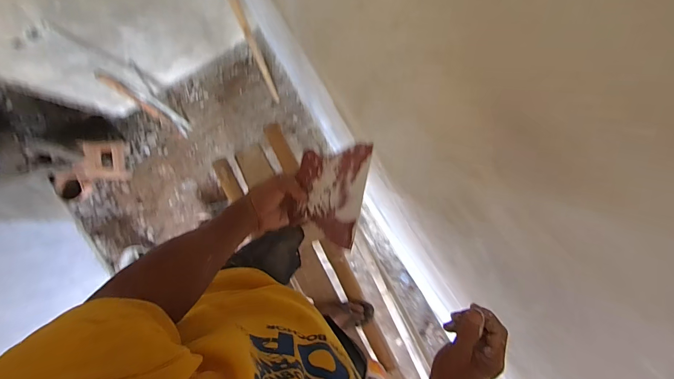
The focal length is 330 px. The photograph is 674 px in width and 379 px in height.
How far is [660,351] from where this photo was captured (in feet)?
1.109

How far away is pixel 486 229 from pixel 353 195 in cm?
25.7

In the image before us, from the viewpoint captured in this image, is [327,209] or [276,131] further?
[276,131]

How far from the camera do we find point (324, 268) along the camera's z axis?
134.0 centimetres

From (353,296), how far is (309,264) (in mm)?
216

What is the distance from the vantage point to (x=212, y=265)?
0.453 m

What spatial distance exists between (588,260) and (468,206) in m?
0.249

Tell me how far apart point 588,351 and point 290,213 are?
0.497 meters

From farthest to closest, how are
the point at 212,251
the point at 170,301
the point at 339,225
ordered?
1. the point at 339,225
2. the point at 212,251
3. the point at 170,301

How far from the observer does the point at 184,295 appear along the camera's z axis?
0.420m

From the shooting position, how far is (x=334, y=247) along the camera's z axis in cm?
133.8

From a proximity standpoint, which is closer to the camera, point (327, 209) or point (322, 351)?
point (322, 351)

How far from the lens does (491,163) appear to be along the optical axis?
17.20 inches

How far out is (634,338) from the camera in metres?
0.369

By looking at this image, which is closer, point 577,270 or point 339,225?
point 577,270

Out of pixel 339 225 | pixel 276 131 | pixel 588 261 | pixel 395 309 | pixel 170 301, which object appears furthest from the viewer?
pixel 395 309

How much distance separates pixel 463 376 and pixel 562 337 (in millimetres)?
240

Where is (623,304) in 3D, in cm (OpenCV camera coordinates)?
(29.8, 11.9, 34.9)

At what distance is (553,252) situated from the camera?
1.366ft

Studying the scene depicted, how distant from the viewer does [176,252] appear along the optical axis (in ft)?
1.385

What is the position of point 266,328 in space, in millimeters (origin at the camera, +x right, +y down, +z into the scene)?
(-91, 182, 436)

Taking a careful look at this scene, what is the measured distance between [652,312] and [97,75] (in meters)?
2.958

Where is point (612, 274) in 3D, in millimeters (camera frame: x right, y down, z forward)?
(282, 87, 342)
